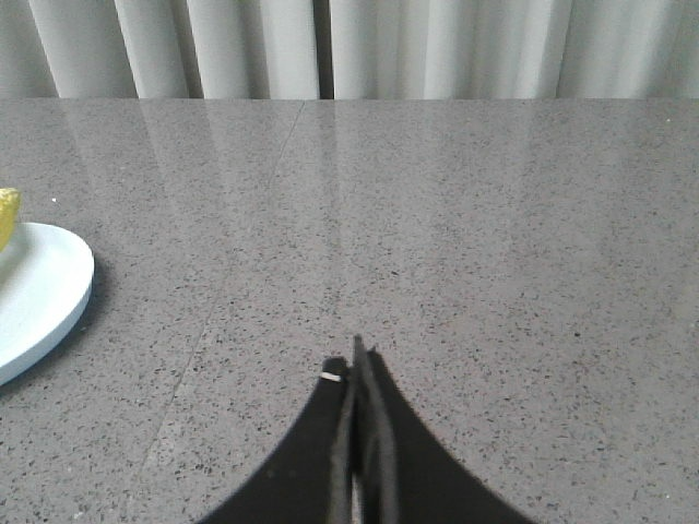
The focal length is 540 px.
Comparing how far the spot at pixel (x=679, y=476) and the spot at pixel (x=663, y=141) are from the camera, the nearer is the spot at pixel (x=679, y=476).
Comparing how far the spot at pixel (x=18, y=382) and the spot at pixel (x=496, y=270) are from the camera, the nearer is the spot at pixel (x=18, y=382).
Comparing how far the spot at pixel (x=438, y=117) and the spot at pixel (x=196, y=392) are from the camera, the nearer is the spot at pixel (x=196, y=392).
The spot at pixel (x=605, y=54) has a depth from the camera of 0.66 m.
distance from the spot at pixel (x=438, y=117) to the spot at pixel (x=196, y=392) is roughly 0.45 m
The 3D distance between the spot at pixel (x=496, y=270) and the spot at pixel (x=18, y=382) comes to 0.32 m.
